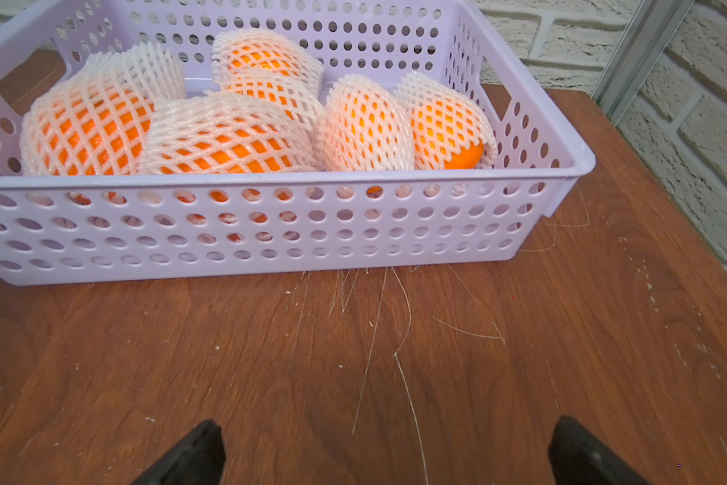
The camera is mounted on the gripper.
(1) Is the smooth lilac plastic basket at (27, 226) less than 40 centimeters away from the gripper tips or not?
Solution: yep
